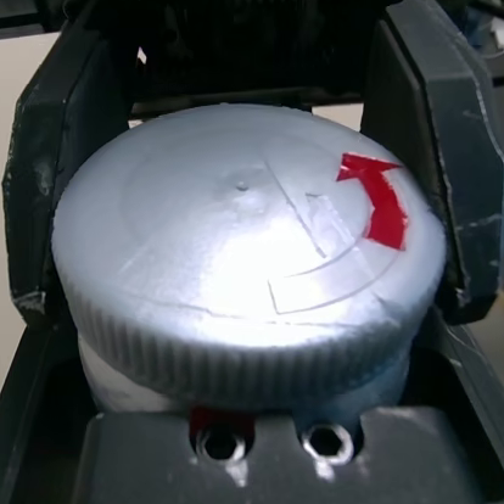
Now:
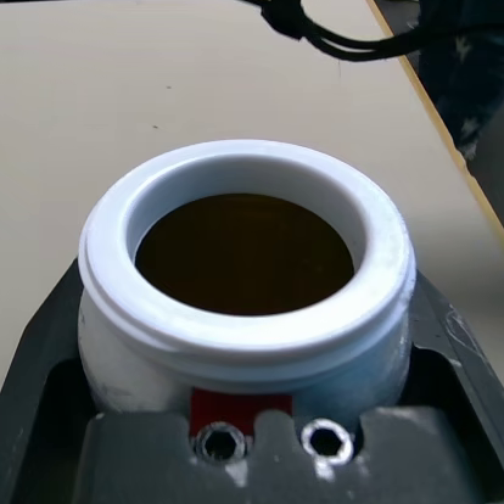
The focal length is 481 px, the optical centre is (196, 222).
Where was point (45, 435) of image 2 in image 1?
on the gripper
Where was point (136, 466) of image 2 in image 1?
on the gripper
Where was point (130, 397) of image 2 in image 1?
on the gripper
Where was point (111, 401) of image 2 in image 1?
on the gripper
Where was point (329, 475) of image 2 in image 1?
on the gripper
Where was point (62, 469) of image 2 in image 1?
on the gripper
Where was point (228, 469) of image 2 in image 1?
on the gripper
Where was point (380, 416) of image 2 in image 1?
on the gripper
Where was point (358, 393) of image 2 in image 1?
on the gripper
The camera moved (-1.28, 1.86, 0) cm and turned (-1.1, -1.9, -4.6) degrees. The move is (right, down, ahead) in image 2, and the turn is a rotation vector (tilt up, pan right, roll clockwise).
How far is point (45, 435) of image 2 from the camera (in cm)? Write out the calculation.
In image 1: it moves with the camera, so can't triangulate
Depth ≈ 7.8 cm
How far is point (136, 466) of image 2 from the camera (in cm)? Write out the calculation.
In image 1: it moves with the camera, so can't triangulate
Depth ≈ 6.3 cm
